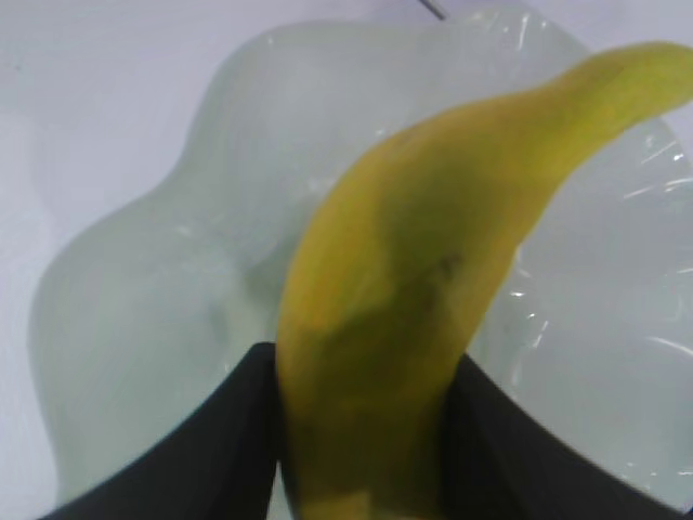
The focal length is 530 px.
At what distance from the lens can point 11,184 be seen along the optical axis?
15.5cm

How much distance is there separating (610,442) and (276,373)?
16.2 centimetres

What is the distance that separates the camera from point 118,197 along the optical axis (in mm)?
165

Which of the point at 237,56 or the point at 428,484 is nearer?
the point at 428,484

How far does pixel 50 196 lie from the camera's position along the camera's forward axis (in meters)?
0.159

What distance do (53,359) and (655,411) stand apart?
212 mm

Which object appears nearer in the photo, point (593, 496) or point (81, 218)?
point (593, 496)

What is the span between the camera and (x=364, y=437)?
0.303 feet

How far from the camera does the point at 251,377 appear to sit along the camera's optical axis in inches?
3.94

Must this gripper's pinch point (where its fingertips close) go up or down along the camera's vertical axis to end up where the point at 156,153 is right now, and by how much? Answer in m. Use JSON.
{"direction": "up", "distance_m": 0.060}

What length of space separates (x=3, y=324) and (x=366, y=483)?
125 millimetres

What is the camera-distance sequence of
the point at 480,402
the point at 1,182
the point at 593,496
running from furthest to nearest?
the point at 1,182, the point at 480,402, the point at 593,496

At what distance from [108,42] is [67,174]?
41 millimetres

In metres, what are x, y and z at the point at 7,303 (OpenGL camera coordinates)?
(-0.100, -0.018, -0.158)

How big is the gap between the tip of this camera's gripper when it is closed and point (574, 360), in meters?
0.124

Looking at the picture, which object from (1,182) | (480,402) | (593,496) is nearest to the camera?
(593,496)

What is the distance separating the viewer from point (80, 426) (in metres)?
0.161

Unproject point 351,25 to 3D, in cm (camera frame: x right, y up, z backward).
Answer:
(0.1, 7.1, -17.5)

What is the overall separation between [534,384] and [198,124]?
16.0 centimetres

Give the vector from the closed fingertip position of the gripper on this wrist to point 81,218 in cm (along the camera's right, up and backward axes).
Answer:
(-8.3, 3.9, -4.2)

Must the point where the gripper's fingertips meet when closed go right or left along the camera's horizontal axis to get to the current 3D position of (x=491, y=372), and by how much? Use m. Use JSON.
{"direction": "right", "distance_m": 0.055}

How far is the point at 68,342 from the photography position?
15.8 centimetres

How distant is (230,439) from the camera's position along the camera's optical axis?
0.265 ft

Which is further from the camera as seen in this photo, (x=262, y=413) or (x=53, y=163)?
(x=53, y=163)

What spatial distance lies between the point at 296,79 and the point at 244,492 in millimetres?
122

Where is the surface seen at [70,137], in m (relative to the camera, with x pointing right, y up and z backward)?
(-0.082, 0.031, -0.159)

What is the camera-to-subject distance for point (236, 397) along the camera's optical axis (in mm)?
93
